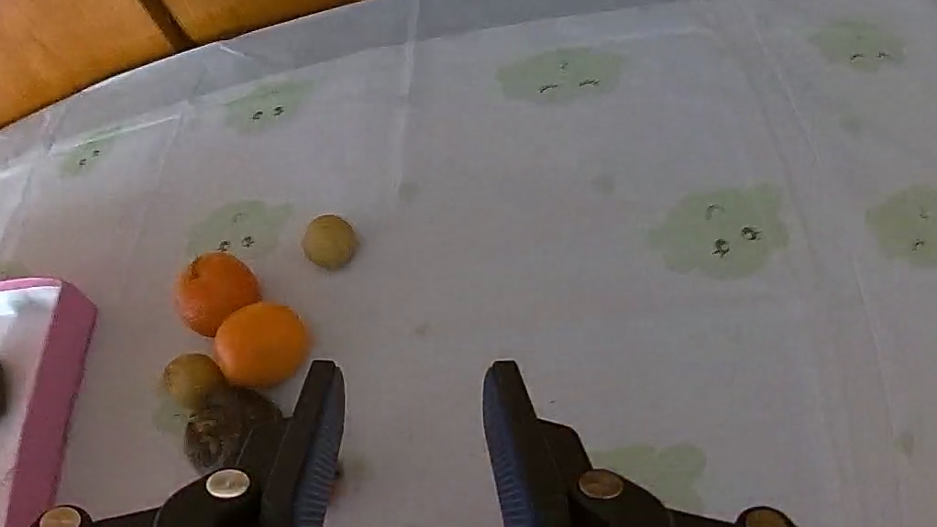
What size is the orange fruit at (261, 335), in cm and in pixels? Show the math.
Actual size ~ 3.5 cm
Edge pixels: (261, 302), (261, 387)
Apparent size = 387 - 302 = 85 px
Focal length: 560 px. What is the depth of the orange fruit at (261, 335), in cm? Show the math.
Depth = focal length * actual size / apparent size = 560 * 3.5 / 85 = 23.1 cm
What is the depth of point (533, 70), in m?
0.292
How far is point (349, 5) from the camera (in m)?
0.382
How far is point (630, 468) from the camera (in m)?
0.173
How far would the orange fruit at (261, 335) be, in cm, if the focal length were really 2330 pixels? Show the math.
Depth = focal length * actual size / apparent size = 2330 * 3.5 / 85 = 95.9 cm
